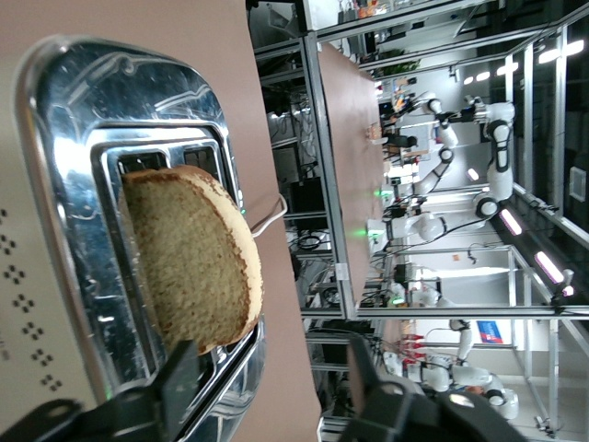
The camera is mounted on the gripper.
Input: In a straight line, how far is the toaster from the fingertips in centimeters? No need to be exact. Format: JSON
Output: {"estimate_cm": 11}
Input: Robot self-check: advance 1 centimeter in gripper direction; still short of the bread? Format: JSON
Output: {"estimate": true}
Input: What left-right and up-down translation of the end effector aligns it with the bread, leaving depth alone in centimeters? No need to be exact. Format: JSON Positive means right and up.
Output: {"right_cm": -4, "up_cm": 4}
